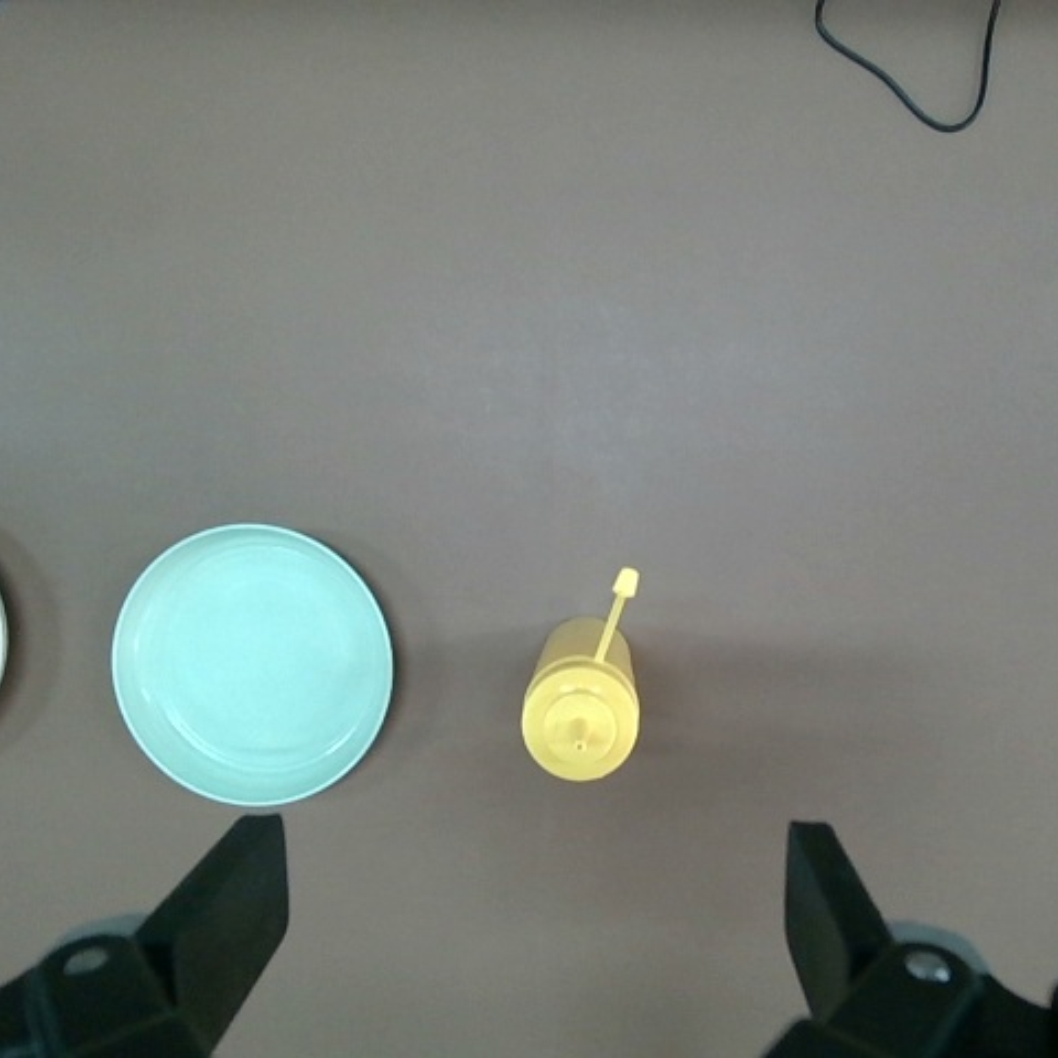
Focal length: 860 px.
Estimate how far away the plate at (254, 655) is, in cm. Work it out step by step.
True size ≈ 19.6 cm
Opposite edges: (113, 665), (391, 665)
Size in pixels = 391 − 113 = 278 px
Depth = focal length × true size / size in pixels = 860 × 19.6 / 278 = 60.6 cm
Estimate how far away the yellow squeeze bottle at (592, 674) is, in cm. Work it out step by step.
True size ≈ 5.2 cm
Opposite edges: (534, 674), (631, 674)
Size in pixels = 631 − 534 = 97 px
Depth = focal length × true size / size in pixels = 860 × 5.2 / 97 = 46.1 cm
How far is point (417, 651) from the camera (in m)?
0.614
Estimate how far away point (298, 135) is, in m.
0.598
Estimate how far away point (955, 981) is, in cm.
10.1
